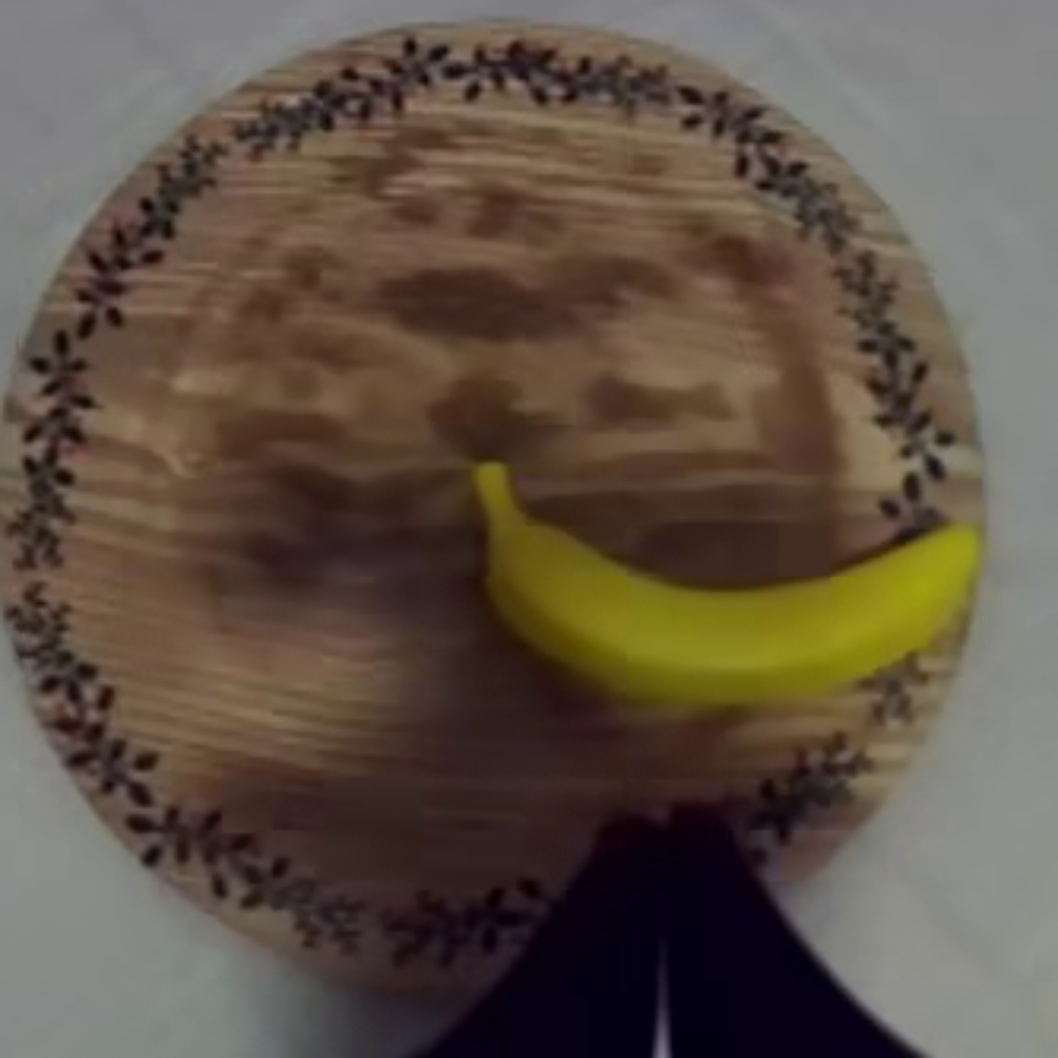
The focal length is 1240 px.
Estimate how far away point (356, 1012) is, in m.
0.33
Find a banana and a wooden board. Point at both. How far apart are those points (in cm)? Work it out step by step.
Banana: pixel (723, 628), depth ≈ 32.3 cm
Wooden board: pixel (248, 445), depth ≈ 34.8 cm
Difference in the image plane ≈ 15.1 cm
Depth difference = 34.8 - 32.3 = 2.5 cm
Distance = √(difference in the image plane² + depth difference²) = √(15.1² + 2.5²) = 15.3 cm
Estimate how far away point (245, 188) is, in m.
0.36
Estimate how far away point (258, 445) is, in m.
0.35
